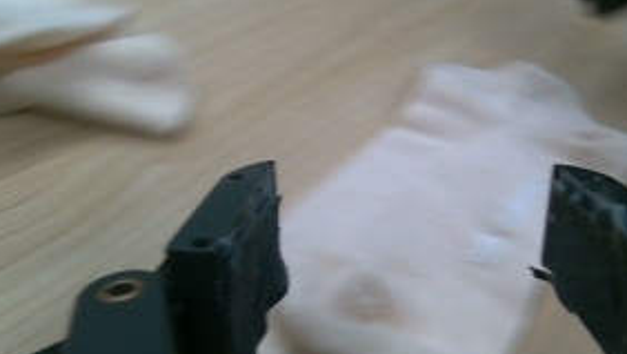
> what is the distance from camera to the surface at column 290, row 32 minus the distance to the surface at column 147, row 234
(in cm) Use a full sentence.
From the camera, the surface at column 290, row 32 is more distant than the surface at column 147, row 234 by 7.9 centimeters.
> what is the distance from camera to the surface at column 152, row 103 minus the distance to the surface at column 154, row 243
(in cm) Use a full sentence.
From the camera, the surface at column 152, row 103 is more distant than the surface at column 154, row 243 by 2.6 centimeters.
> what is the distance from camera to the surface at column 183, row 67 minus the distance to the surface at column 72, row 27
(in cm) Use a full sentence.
From the camera, the surface at column 183, row 67 is more distant than the surface at column 72, row 27 by 3.9 centimeters.
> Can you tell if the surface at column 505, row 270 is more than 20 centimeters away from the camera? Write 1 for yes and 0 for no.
0
